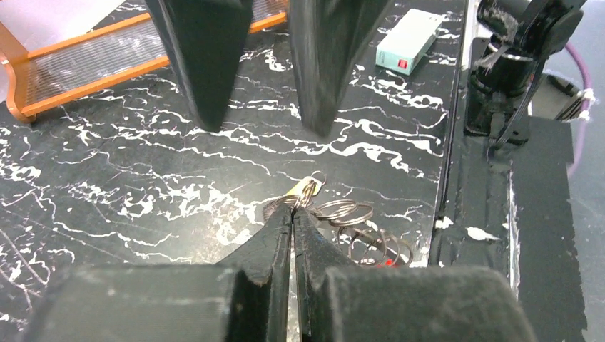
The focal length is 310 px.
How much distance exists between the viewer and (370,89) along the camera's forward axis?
17.35 inches

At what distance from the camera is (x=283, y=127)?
41.6cm

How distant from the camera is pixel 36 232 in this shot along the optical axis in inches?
14.28

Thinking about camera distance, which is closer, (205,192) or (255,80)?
(205,192)

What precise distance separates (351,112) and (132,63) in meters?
0.392

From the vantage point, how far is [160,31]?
0.110m

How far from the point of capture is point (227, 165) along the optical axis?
0.389 meters

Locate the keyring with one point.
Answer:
(343, 212)

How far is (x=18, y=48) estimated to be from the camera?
20.54 inches

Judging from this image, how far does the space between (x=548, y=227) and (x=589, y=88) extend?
22.1 centimetres

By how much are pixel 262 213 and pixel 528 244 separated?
26.8cm

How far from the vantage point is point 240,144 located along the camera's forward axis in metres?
0.407

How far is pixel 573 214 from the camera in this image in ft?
1.008

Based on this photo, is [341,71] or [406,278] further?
[341,71]

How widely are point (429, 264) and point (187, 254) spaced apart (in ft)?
0.810

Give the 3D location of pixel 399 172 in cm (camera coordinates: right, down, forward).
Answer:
(11.8, -0.1, 35.7)

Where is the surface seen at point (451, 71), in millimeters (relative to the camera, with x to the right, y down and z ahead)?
(225, -149, 444)

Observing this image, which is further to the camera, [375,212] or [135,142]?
[135,142]
